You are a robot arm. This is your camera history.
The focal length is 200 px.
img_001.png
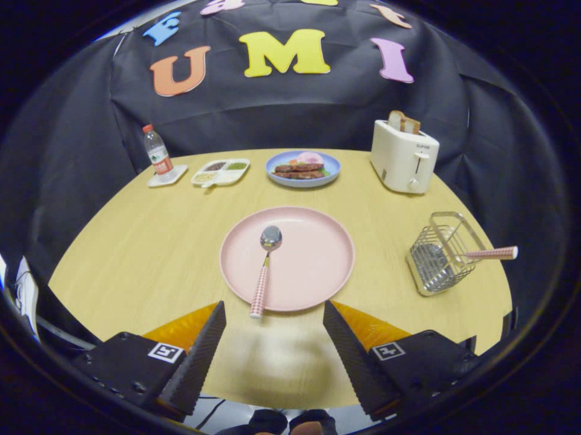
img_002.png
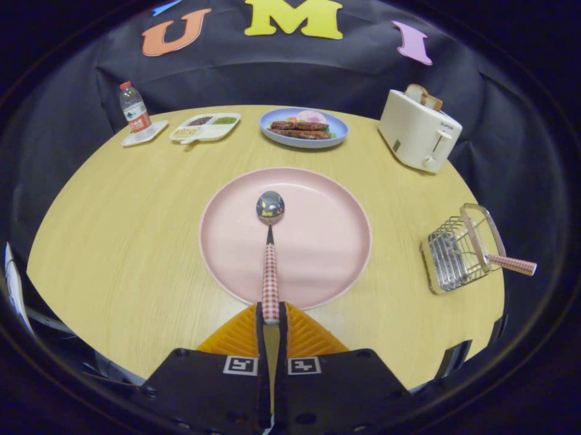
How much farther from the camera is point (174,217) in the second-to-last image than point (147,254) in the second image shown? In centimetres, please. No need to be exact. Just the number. 19
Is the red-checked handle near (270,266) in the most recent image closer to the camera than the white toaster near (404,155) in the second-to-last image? yes
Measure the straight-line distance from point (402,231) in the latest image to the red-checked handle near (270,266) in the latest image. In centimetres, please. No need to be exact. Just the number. 20
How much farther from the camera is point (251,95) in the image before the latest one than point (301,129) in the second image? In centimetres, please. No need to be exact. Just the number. 27
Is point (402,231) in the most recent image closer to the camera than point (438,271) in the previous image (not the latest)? no
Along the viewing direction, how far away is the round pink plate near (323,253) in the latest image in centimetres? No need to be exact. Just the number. 22
